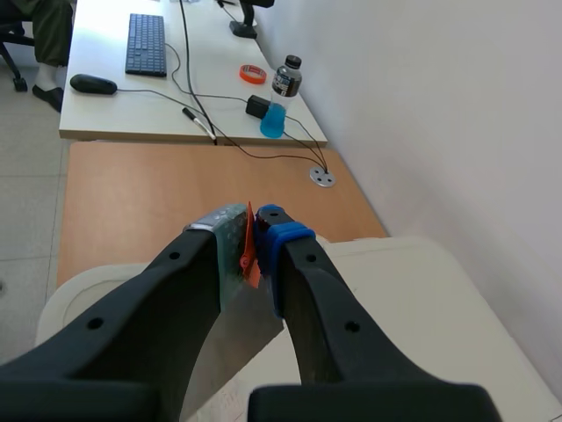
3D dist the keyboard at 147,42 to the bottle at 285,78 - 542 millimetres.
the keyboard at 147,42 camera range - 1077 millimetres.
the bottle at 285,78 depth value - 839 millimetres.
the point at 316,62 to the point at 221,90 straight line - 322 millimetres.
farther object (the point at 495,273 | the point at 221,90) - The point at 221,90.
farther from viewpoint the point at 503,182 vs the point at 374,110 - The point at 374,110.
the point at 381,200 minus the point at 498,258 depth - 266 millimetres.
